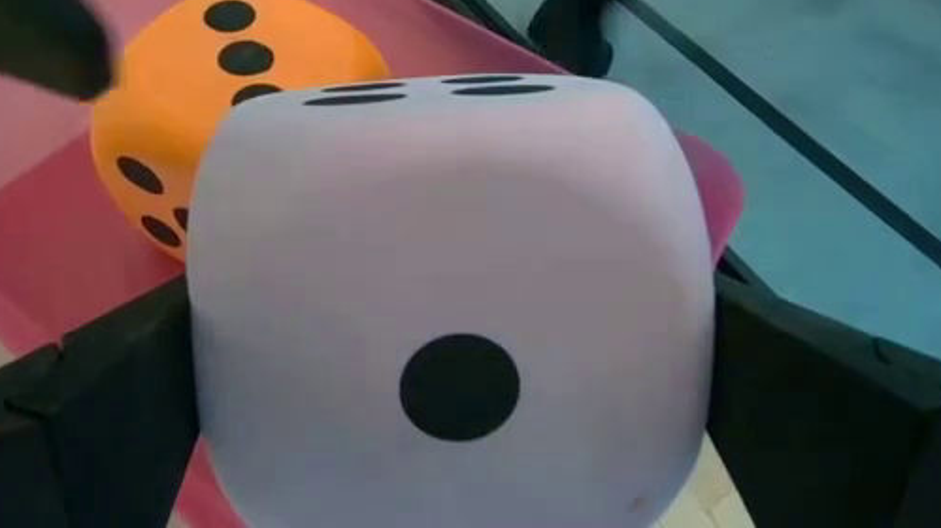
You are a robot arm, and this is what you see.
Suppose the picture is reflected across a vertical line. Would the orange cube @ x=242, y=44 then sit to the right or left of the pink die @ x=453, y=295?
Right

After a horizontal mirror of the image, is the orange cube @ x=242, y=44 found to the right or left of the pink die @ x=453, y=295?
Right

